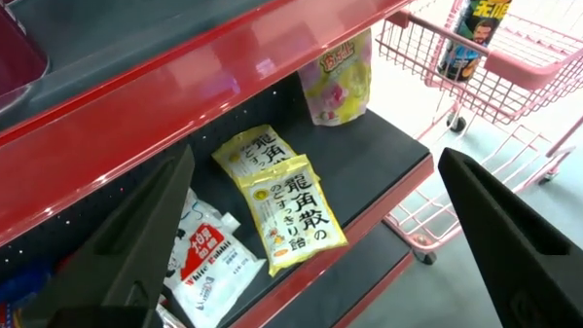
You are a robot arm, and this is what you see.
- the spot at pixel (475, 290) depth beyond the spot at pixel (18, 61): 796 mm
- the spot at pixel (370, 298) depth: 867 mm
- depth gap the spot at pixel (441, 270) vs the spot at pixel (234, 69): 790 mm
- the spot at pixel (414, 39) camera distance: 561 mm
